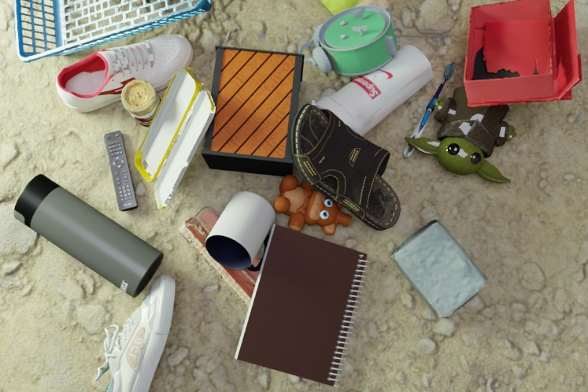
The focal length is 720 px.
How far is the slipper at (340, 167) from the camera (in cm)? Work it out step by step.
Edges: (293, 132), (400, 207)
True span across the view: about 20.0 cm
Span in the image = sqrt((400 - 293)^2 + (207 - 132)^2) = 131 px
Depth = focal length * true span / span in the image = 720 * 20.0 / 131 = 109.9 cm
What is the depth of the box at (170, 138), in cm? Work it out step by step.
Edges: (210, 94), (157, 206)
True span across the view: about 19.7 cm
Span in the image = sqrt((210 - 157)^2 + (206 - 94)^2) = 124 px
Depth = focal length * true span / span in the image = 720 * 19.7 / 124 = 114.4 cm
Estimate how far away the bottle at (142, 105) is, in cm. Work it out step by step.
Edges: (142, 79), (142, 125)
True span across the view: about 7.6 cm
Span in the image = 125 - 79 = 46 px
Depth = focal length * true span / span in the image = 720 * 7.6 / 46 = 119.0 cm
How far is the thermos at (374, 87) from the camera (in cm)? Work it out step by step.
Edges: (337, 117), (428, 60)
True span across the view: about 17.8 cm
Span in the image = sqrt((428 - 337)^2 + (117 - 60)^2) = 107 px
Depth = focal length * true span / span in the image = 720 * 17.8 / 107 = 119.8 cm
